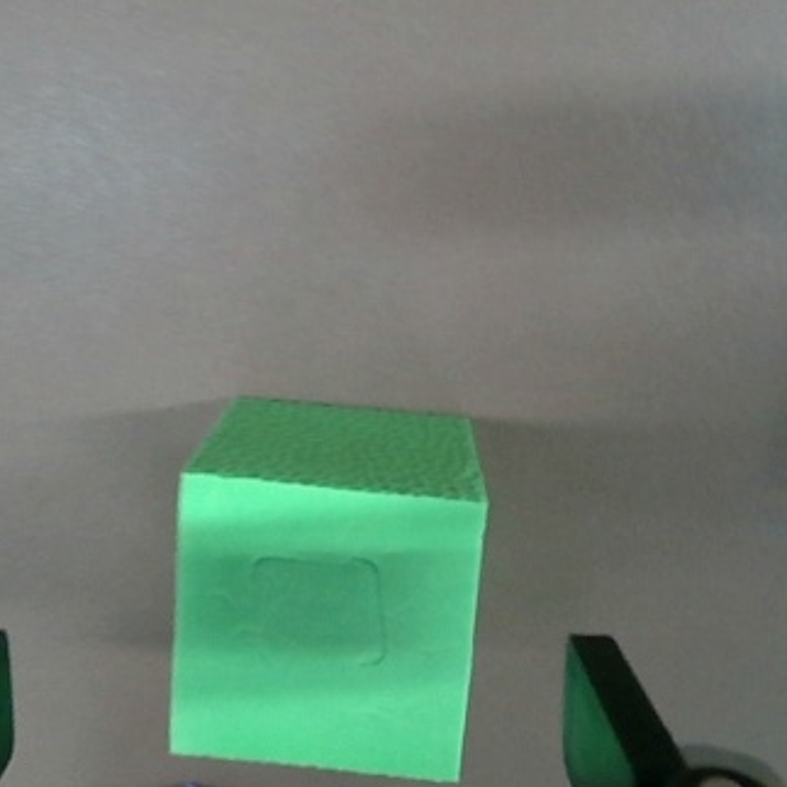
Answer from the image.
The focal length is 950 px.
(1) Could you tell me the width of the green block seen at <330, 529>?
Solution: 0.060 metres.
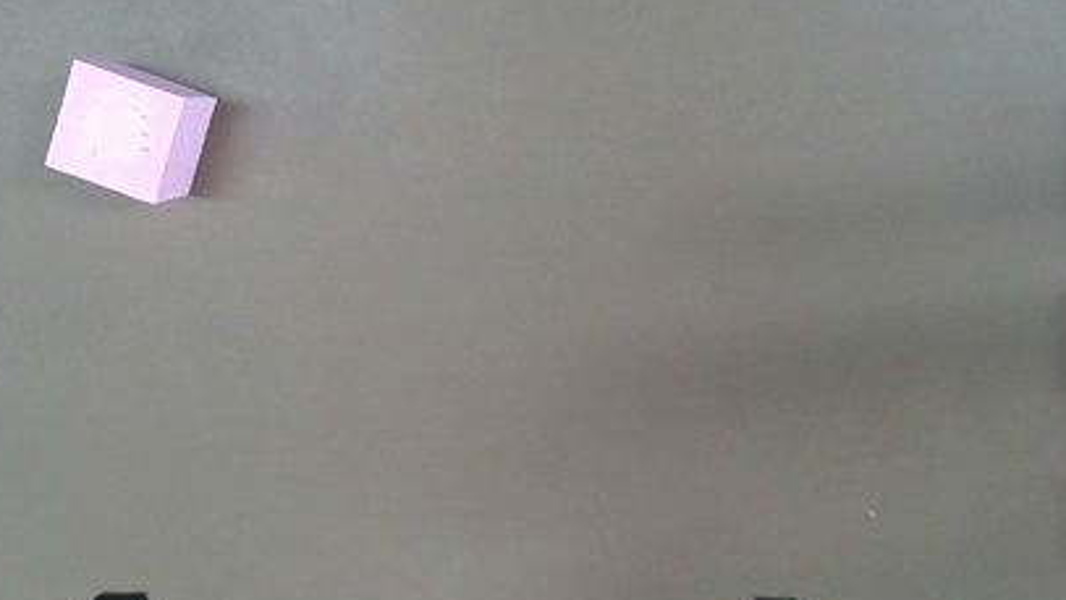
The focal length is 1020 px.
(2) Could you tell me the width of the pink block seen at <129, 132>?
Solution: 0.074 metres.
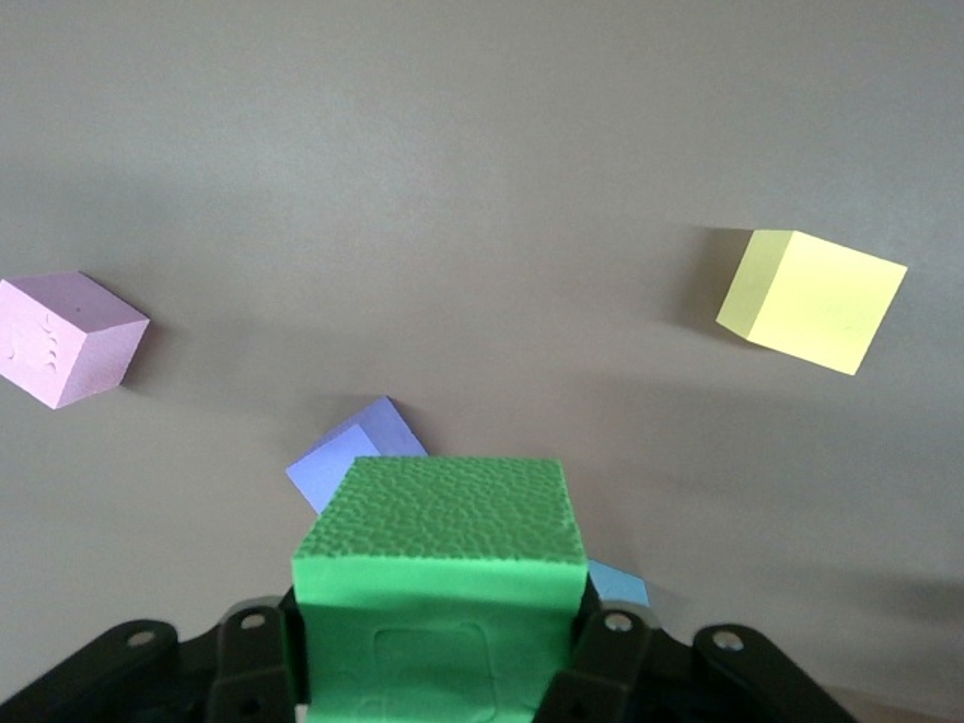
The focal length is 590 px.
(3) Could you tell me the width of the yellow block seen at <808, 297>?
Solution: 0.080 metres.
